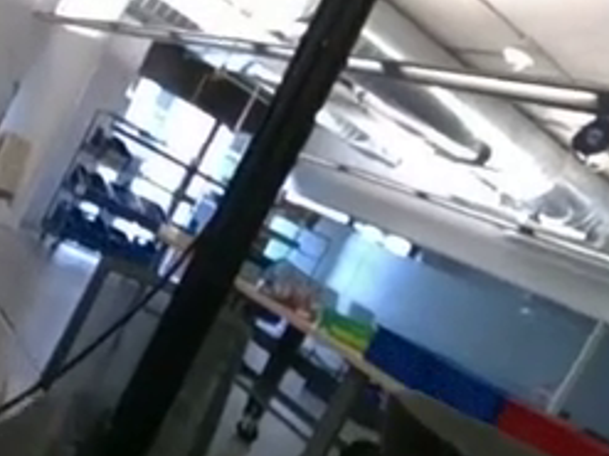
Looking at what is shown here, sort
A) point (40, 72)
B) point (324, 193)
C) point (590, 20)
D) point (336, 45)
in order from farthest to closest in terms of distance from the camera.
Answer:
point (324, 193) → point (40, 72) → point (590, 20) → point (336, 45)

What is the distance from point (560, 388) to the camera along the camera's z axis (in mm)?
5323

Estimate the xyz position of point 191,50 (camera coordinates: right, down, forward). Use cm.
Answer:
(-74.7, -113.9, 517.1)

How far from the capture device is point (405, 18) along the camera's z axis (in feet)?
16.105

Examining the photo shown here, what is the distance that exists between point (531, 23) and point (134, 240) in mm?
2568

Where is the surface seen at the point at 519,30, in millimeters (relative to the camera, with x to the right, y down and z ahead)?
(1109, -1050, 4652)

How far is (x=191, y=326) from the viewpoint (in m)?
0.685

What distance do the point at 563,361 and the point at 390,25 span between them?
235.5 cm

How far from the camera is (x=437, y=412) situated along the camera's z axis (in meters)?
0.099

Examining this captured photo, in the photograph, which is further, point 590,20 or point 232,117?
point 232,117

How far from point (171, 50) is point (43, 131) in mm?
977

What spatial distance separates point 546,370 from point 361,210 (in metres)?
1.552

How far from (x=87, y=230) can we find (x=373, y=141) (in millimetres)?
2008

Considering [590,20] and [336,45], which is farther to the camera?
[590,20]

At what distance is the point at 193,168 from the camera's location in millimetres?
5128

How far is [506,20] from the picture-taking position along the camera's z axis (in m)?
4.619

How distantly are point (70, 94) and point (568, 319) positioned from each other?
3490mm

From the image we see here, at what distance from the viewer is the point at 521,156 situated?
544.7cm

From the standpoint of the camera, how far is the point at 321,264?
542.6 cm

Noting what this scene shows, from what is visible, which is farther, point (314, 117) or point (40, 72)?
point (40, 72)

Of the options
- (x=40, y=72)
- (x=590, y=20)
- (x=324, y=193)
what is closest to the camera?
(x=590, y=20)

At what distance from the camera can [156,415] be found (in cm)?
68.5

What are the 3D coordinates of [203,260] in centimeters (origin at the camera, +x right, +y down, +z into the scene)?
(-8.9, 2.8, 68.8)
